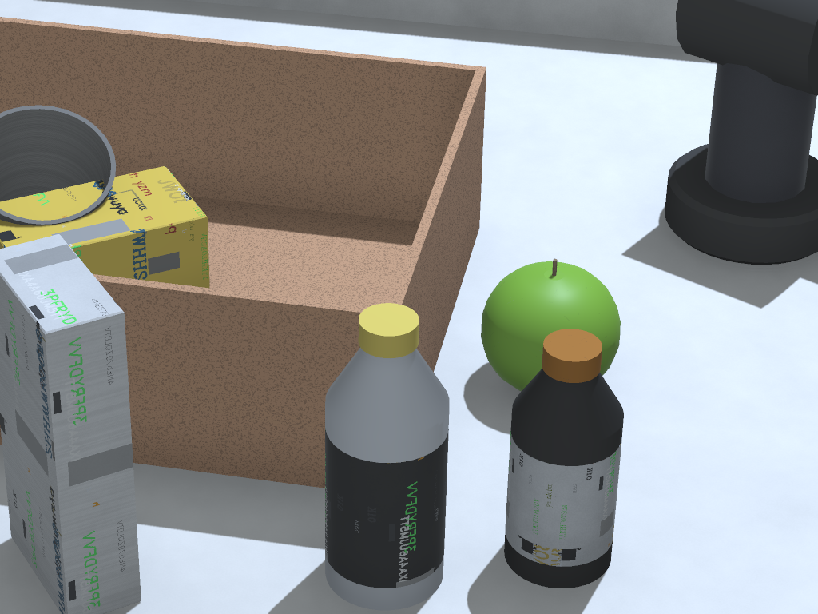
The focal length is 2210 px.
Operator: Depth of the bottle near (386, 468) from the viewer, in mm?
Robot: Approximately 1104 millimeters.
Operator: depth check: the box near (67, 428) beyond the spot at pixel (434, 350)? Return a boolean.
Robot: False
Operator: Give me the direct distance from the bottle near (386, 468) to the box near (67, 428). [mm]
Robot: Approximately 159 millimeters.
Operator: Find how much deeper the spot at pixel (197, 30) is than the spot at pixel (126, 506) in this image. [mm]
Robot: Approximately 609 millimeters.
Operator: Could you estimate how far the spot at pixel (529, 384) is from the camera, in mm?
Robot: Approximately 1141 millimeters.
